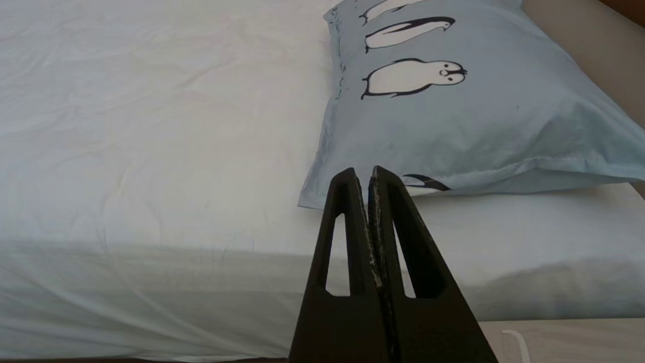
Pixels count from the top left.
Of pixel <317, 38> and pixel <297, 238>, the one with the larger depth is pixel <317, 38>.
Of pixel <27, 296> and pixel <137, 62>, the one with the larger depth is pixel <137, 62>.
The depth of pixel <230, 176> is 522 millimetres.
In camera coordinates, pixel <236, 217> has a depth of 480 millimetres.
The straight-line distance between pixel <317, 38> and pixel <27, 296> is 691 millimetres.
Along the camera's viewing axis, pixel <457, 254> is 458 millimetres out.
